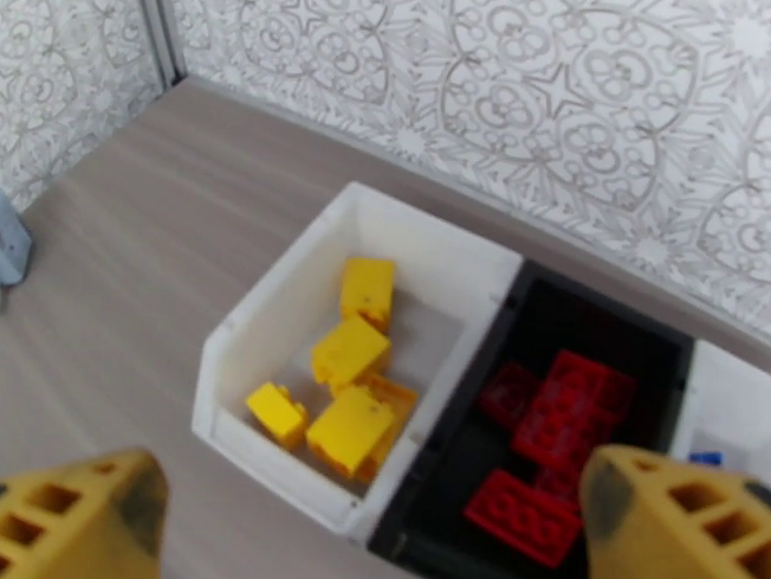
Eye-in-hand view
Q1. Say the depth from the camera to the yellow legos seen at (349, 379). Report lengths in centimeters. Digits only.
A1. 28.2

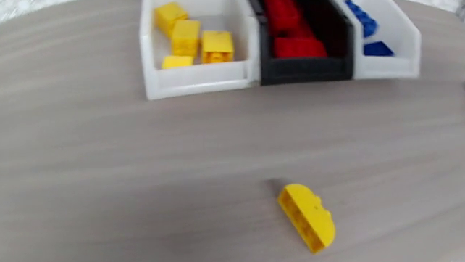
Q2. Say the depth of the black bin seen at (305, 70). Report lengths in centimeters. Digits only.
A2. 33.2

